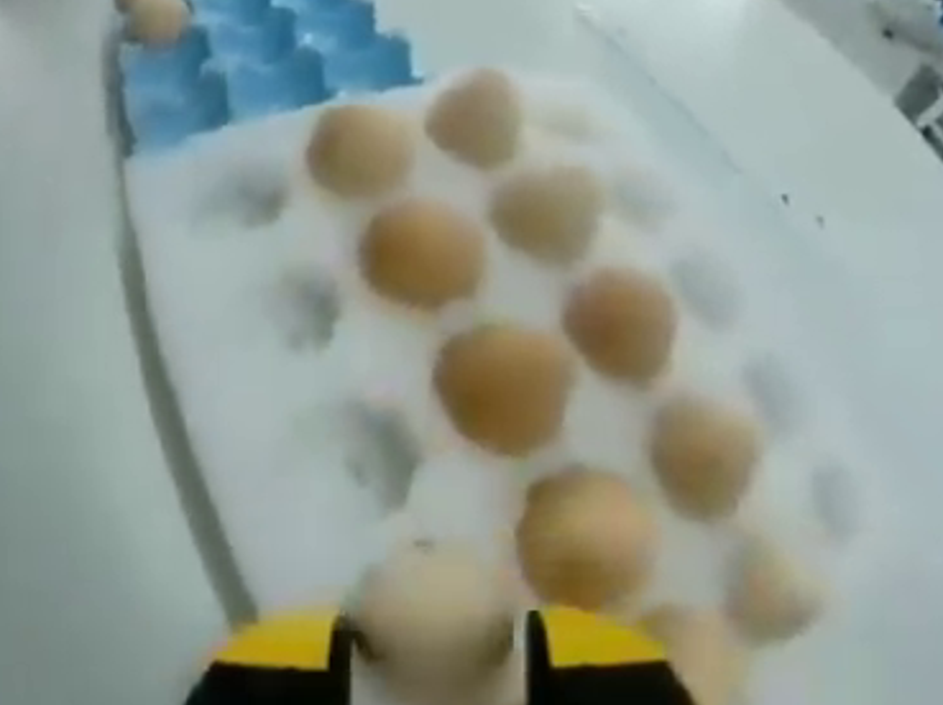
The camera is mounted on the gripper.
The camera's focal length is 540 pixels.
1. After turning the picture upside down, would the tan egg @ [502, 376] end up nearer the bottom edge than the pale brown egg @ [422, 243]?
no
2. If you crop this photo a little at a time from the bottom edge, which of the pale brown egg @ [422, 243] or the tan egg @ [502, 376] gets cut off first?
the tan egg
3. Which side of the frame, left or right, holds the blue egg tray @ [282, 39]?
left
